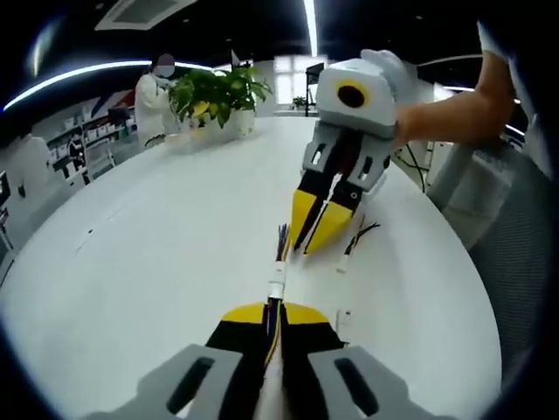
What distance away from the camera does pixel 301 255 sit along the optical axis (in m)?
0.169

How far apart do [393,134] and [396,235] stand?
4.44 inches

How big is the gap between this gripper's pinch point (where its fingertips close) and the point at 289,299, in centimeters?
1.9

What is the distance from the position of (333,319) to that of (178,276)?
0.138 metres

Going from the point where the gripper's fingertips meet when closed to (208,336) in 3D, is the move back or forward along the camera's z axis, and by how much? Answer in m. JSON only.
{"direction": "back", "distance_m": 0.020}

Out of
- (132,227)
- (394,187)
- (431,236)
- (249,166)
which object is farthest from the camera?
(249,166)

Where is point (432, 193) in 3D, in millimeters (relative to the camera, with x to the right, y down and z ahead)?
(292, -44, 253)

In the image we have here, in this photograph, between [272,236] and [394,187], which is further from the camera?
[394,187]

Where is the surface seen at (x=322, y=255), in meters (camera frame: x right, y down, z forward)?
(0.042, 0.036, 0.167)

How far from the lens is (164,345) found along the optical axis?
9.3cm

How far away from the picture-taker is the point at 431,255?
149mm

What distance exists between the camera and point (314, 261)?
0.534 ft

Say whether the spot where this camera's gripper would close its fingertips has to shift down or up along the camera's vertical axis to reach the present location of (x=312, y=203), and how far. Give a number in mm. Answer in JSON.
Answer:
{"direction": "up", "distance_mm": 62}

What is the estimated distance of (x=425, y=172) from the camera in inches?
96.08

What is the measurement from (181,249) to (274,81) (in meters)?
5.620

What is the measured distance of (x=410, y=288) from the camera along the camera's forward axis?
123 mm

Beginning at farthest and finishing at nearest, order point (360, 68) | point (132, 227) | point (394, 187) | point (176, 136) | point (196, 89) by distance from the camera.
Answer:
point (176, 136) → point (196, 89) → point (394, 187) → point (132, 227) → point (360, 68)

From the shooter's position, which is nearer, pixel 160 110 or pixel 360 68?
pixel 360 68

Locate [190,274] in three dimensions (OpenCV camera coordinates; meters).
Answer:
(-0.081, 0.053, 0.152)

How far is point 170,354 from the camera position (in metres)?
0.087

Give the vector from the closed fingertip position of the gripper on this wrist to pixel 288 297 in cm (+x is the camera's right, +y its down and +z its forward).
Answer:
(1.1, 1.2, 0.8)

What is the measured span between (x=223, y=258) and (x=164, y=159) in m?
0.557

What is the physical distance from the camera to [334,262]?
0.159 meters

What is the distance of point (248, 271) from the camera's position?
0.510ft

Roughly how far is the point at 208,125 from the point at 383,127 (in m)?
0.590

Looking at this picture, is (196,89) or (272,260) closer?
(272,260)

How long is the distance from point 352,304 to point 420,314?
64mm
